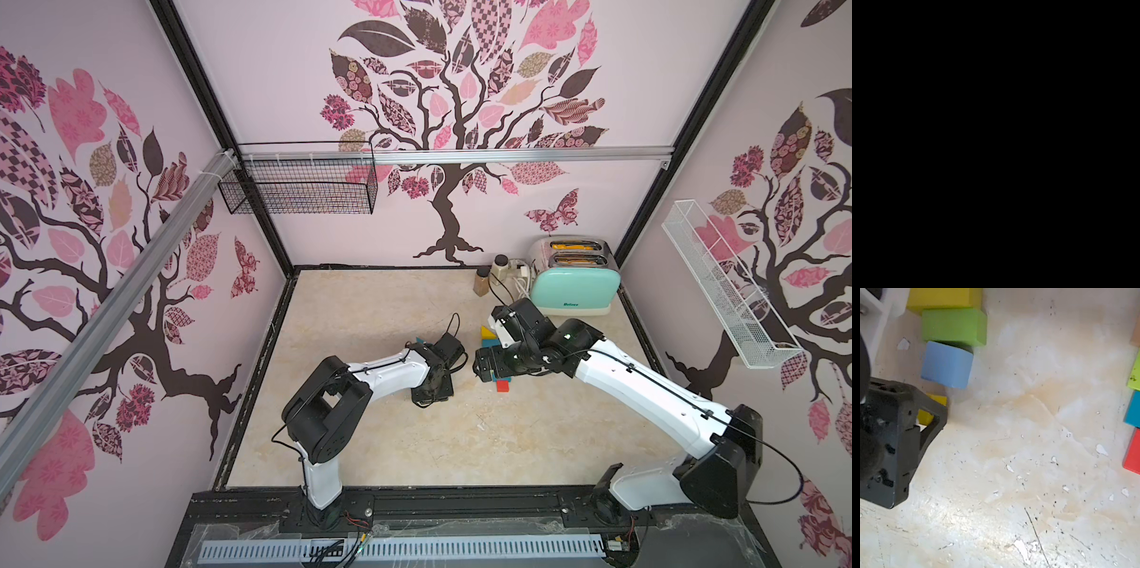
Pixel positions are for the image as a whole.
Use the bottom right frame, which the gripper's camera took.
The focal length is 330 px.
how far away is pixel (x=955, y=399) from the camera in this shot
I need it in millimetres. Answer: It's 299 millimetres away.
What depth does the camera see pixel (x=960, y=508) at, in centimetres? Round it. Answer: The camera is 30 centimetres from pixel (x=960, y=508).
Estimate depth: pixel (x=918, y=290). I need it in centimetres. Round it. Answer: Approximately 27 centimetres.
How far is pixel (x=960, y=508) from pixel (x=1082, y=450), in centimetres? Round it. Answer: Looks like 12 centimetres.
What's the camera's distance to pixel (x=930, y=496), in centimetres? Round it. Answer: It's roughly 31 centimetres from the lens.
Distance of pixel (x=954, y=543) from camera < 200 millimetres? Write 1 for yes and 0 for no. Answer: 0
